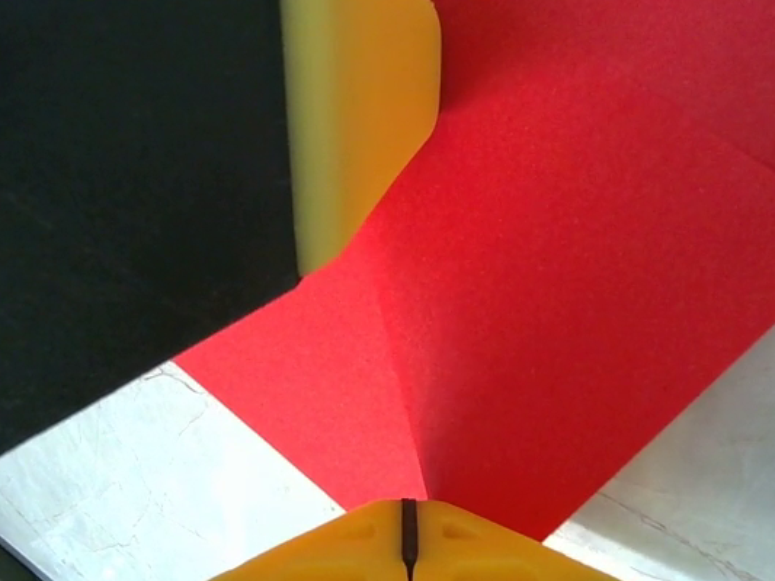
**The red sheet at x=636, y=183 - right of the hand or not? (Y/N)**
Y.

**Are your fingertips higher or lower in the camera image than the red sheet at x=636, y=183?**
Lower.

